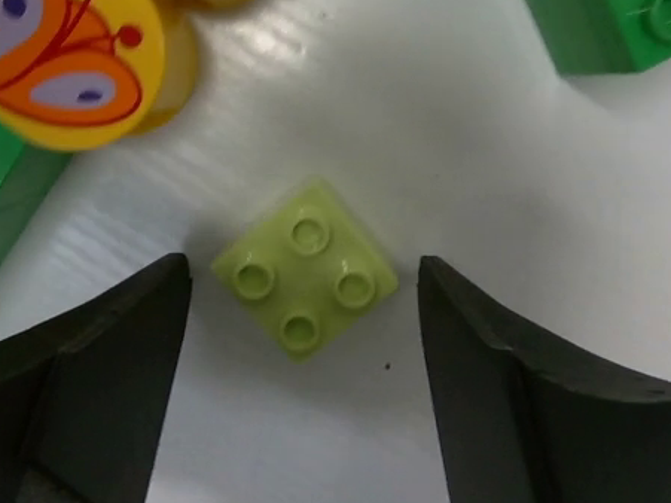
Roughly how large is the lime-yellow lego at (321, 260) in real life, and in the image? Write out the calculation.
Actual span ≈ 3.2 cm
Opposite edges: (255, 314), (363, 228)
Span in pixels = √((363 − 255)² + (314 − 228)²) = 138 px
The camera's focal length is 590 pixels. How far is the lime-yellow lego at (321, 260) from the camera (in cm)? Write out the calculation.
Distance from the camera = focal length × actual span ÷ span in pixels = 590 × 3.2 ÷ 138 = 13.7 cm
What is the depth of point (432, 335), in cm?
13.1
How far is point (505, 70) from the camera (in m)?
0.142
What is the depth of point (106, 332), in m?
0.095
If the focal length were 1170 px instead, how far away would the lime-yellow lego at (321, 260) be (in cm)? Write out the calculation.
Distance from the camera = focal length × actual span ÷ span in pixels = 1170 × 3.2 ÷ 138 = 27.1 cm
